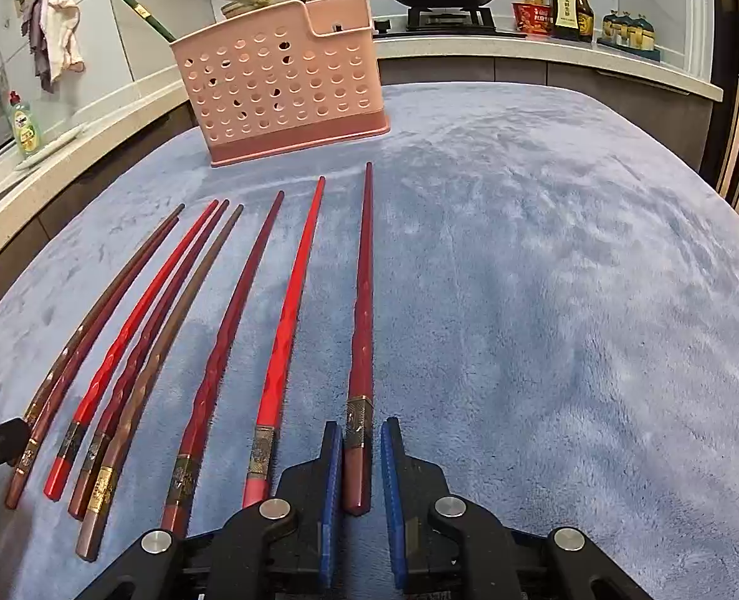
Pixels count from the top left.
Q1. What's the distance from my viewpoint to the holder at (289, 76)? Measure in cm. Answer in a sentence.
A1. The depth is 30.0 cm.

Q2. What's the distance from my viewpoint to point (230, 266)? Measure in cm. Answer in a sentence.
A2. The depth is 21.0 cm.

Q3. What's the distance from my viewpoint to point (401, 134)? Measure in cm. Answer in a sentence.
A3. The depth is 33.2 cm.

